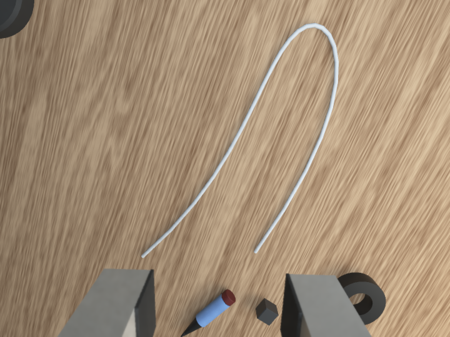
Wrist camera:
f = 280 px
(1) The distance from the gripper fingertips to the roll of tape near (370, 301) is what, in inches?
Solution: 14
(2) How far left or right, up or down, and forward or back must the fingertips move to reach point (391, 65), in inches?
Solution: right by 7, then up by 4, then forward by 10
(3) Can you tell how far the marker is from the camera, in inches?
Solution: 14
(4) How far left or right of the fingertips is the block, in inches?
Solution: right by 2
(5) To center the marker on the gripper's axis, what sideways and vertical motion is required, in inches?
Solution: left by 1, then down by 8
